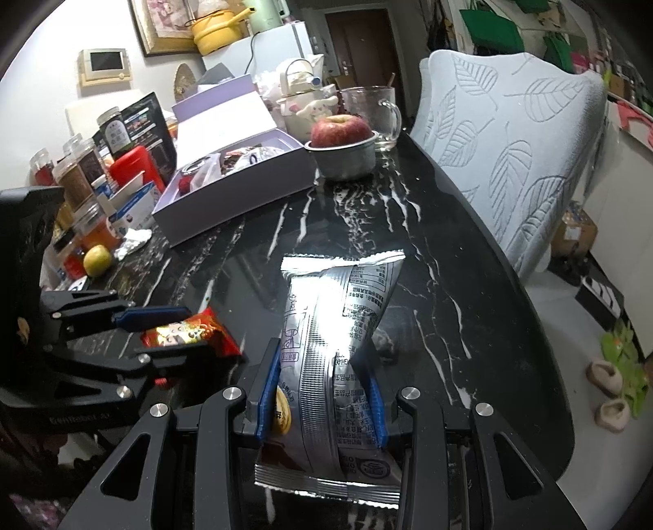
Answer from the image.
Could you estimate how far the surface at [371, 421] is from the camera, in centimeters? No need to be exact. around 7 centimeters
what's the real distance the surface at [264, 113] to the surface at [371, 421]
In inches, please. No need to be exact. around 23 inches
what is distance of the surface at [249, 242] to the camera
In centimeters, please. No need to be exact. around 26 centimeters
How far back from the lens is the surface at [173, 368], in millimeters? around 115 millimeters
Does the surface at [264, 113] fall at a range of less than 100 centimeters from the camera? yes
